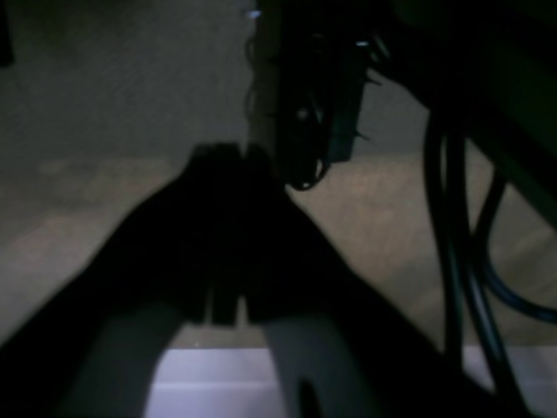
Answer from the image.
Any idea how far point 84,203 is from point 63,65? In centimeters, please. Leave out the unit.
26
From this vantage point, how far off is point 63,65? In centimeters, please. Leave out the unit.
61
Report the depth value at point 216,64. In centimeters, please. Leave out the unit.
64
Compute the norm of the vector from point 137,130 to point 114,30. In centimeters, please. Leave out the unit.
16
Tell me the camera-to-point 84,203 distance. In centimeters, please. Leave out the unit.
77
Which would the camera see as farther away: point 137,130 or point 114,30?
point 137,130
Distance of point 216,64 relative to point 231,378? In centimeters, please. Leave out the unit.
70
